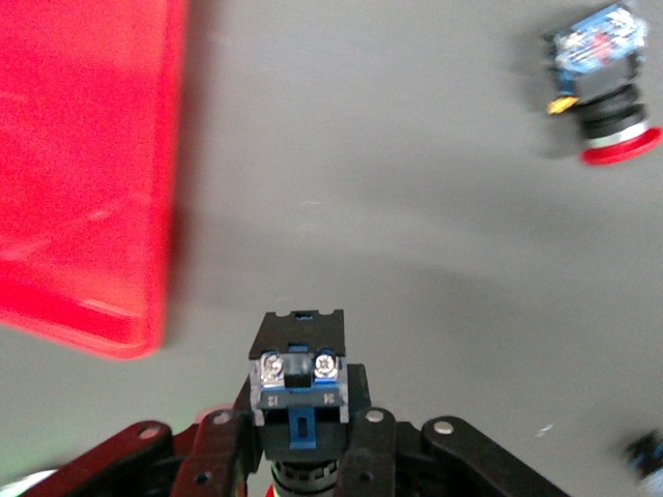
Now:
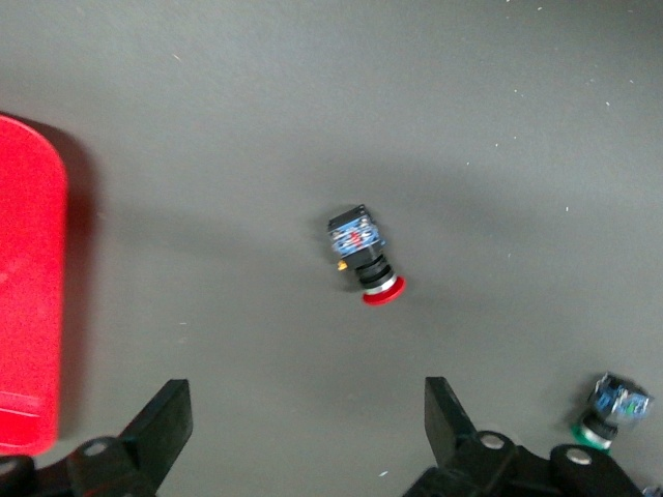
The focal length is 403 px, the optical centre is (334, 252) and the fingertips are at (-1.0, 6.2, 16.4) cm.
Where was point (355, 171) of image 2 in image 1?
out of view
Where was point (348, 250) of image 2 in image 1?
[585, 65]
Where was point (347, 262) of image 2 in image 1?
[576, 90]
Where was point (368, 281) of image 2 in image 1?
[600, 124]
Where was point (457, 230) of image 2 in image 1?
out of view
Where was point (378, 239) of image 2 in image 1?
[640, 49]
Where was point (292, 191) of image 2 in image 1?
out of view
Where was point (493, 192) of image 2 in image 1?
out of view
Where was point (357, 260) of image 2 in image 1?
[596, 85]
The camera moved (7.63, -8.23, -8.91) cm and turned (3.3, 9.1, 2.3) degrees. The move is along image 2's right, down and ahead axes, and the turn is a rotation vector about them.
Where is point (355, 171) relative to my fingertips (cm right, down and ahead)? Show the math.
Match in image 1: out of view, so can't triangulate
Estimated depth ~ 31.0 cm
Right of the camera = (x - centre x) * depth / focal length = (355 - 334) * 31.0 / 403 = 1.6 cm
Down from the camera = (y - centre y) * depth / focal length = (171 - 252) * 31.0 / 403 = -6.2 cm
From the fingertips = (right, down, depth) - fingertips = (1.6, -6.2, 31.0) - (-1.0, 6.2, 16.4) = (2.6, -12.4, 14.6) cm
Would closing now pinch that exact spot? no
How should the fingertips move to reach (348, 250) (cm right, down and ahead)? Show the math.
Match in image 1: (585, 65)
Lens distortion: small
With the camera's turn undone = (585, 65) rotated by (-3.3, -9.1, -2.3) degrees = (493, 98)
Shift in y = 98 - 250 = -152 px
Pixels from centre = 98 - 252 = -154 px
Depth = (focal length * move down - pixels from centre * move ahead) / shift = (403 * (-8.23) - (-154) * (-8.91)) / (-152) = (-3316.69 - 1372.14) / (-152) = -4688.83 / (-152) = 30.8 cm
Right of the camera = (x - centre x) * depth / focal length = (348 - 334) * 30.8 / 403 = 1.1 cm
Down from the camera = (y - centre y) * depth / focal length = (250 - 252) * 30.8 / 403 = -0.2 cm
From the fingertips = (right, down, depth) - fingertips = (1.1, -0.2, 30.8) - (-1.0, 6.2, 16.4) = (2.1, -6.4, 14.4) cm
Would closing now pinch that exact spot? no
